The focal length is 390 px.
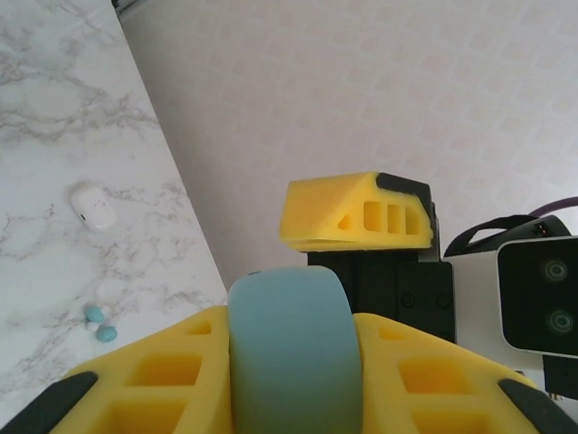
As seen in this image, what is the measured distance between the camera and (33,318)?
1.276 feet

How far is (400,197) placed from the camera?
0.144 meters

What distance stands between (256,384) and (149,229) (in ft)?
1.809

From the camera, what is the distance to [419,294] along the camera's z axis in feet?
0.571

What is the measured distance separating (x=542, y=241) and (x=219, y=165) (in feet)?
2.147

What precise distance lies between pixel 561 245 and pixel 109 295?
0.472 m

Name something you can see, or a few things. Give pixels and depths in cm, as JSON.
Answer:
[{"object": "case", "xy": [295, 380], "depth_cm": 6.9}]

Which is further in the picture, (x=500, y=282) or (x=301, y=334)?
(x=500, y=282)

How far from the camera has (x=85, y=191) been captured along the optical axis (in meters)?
0.483

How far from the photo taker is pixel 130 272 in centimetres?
52.1

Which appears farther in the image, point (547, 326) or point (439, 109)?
point (439, 109)

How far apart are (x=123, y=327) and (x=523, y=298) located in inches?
17.89

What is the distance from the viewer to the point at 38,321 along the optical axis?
0.392 m

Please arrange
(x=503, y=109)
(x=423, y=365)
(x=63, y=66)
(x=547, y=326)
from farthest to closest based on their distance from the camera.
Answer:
(x=503, y=109)
(x=63, y=66)
(x=547, y=326)
(x=423, y=365)

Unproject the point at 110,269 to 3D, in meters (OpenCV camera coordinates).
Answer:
(-0.223, 0.066, 0.493)

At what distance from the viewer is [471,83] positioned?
0.596m

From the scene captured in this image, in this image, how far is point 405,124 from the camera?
25.06 inches

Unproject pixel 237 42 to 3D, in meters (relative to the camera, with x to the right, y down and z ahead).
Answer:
(-0.092, -0.312, 0.699)
